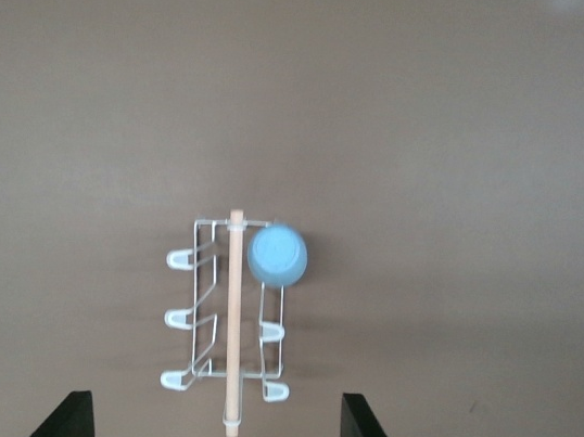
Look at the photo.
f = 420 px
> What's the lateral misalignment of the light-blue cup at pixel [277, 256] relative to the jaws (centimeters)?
right: 4.8 cm
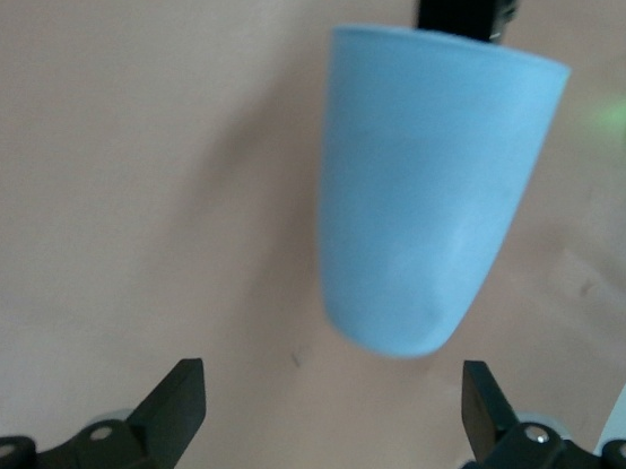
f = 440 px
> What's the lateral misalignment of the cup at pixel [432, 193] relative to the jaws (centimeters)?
right: 3.5 cm
